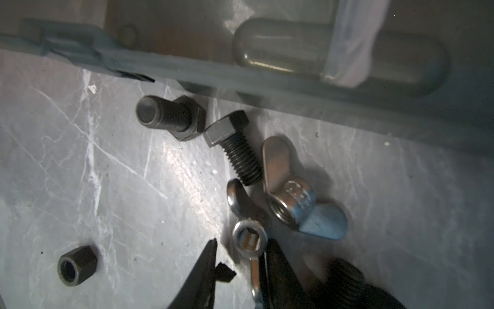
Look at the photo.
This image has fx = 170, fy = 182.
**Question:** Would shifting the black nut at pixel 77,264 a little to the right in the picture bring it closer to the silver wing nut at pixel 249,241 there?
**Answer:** yes

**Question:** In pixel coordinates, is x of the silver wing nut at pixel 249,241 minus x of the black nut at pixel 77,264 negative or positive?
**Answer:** positive

